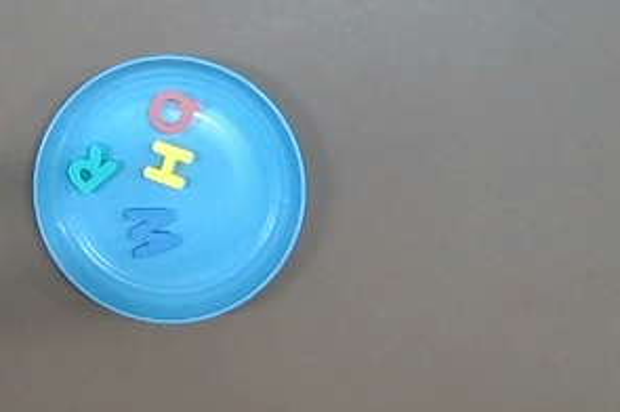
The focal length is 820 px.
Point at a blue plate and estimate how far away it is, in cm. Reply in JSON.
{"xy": [242, 255], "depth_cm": 61.0}
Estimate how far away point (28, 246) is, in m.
0.623
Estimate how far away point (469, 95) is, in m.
0.598
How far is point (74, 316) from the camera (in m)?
0.629
